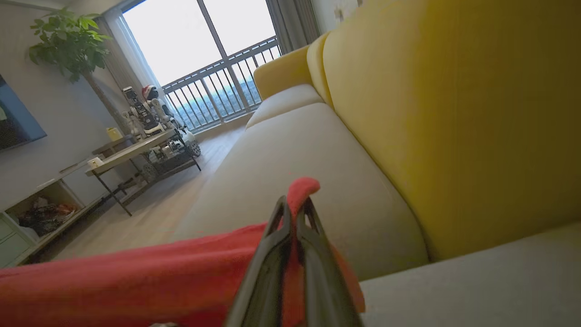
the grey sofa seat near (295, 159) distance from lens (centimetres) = 64
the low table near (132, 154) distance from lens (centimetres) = 172
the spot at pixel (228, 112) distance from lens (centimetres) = 369
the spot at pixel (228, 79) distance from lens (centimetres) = 345
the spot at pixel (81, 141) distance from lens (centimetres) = 245
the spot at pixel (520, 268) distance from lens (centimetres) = 20
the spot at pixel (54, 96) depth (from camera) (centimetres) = 230
